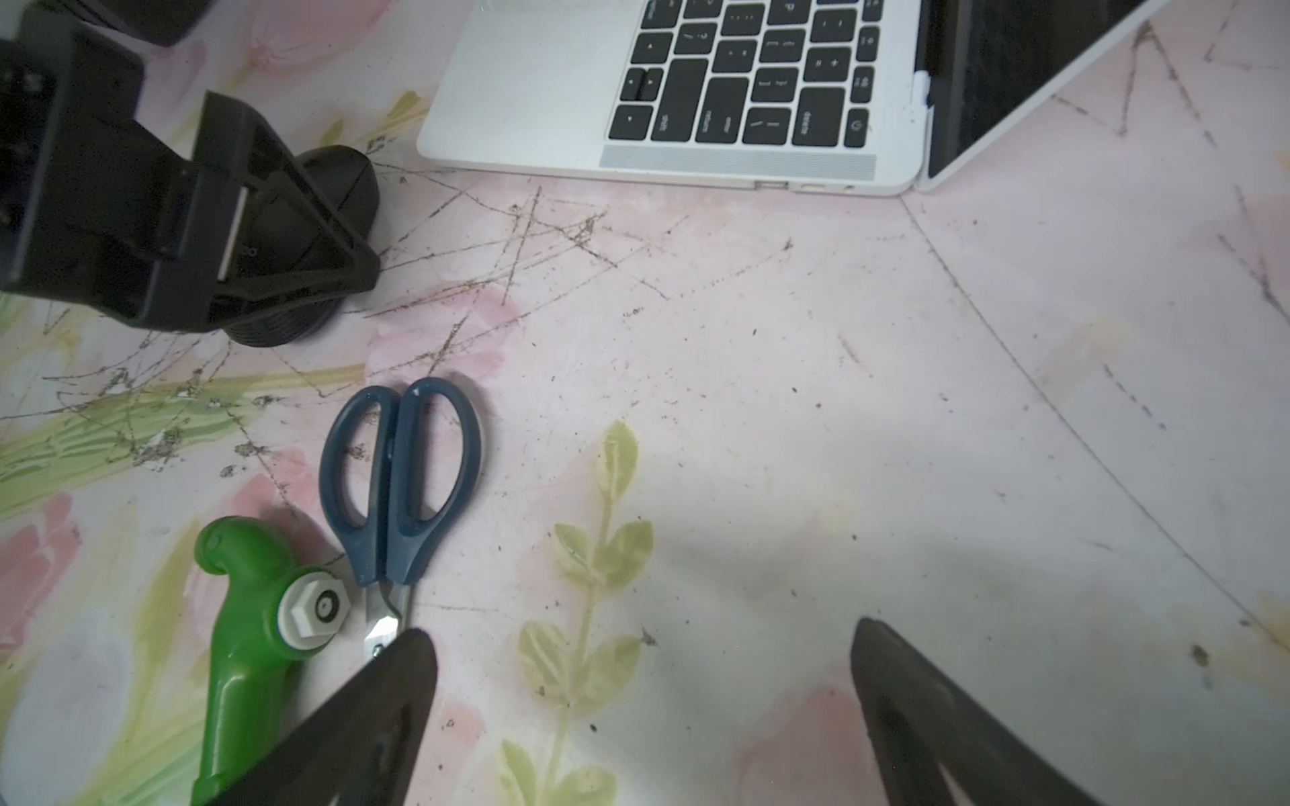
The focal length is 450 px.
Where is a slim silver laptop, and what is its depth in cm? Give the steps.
Pixel: (826, 96)
Endpoints: (435, 97), (1049, 97)
Size in the image = 1049 - 435 = 614 px
Real size: about 24.1 cm
Depth = focal length * real size / size in the image = 450 * 24.1 / 614 = 17.7 cm
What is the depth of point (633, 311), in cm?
17.7
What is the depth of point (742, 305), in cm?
16.8
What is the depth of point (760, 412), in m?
0.156
